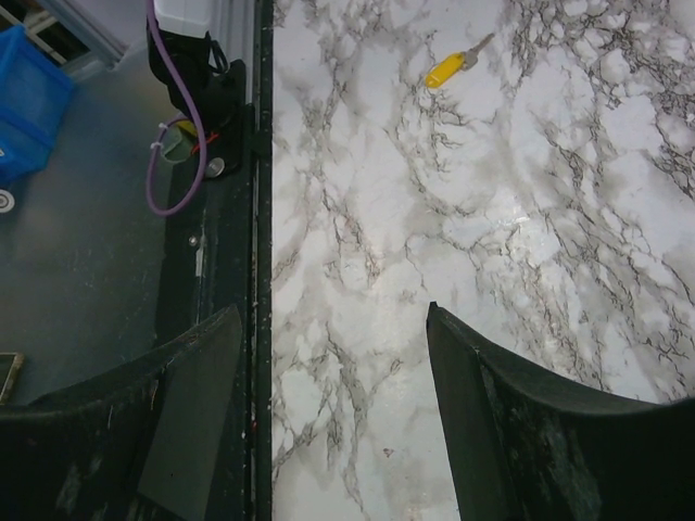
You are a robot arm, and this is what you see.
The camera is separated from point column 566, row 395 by 7.5 cm.
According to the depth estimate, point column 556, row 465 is 5.9 cm from the camera.
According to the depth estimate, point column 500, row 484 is 8.0 cm from the camera.
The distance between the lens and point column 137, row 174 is 61.2 cm.
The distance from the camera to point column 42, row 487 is 5.7 cm.
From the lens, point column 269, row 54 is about 60.5 cm away.
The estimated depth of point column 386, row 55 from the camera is 51.0 cm.
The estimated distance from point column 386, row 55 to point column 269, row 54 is 19.1 cm.
